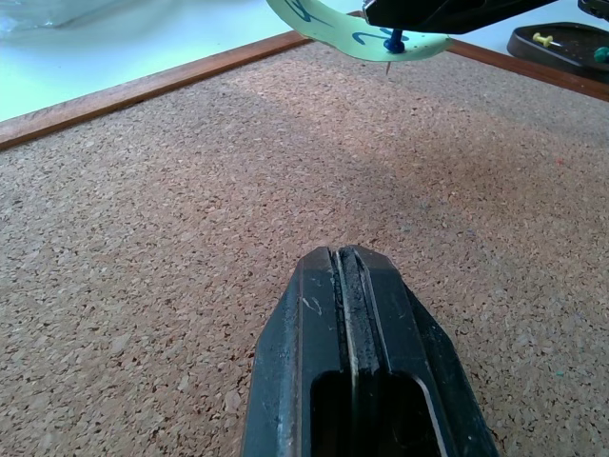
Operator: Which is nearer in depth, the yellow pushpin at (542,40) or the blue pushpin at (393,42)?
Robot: blue pushpin
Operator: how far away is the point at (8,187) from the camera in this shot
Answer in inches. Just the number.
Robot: 5.2
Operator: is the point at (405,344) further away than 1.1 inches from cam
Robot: Yes.
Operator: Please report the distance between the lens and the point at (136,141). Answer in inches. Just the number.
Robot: 6.2
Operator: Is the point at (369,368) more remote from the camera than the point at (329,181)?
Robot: No.
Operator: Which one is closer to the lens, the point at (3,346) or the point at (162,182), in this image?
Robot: point at (3,346)
